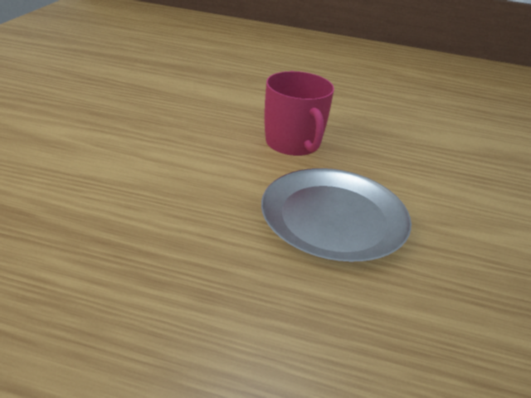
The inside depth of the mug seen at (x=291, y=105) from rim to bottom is 8.4 cm.
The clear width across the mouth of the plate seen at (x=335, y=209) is 16.6 cm.
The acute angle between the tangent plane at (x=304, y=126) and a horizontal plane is 87 deg.
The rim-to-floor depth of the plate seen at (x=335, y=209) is 1.0 cm.
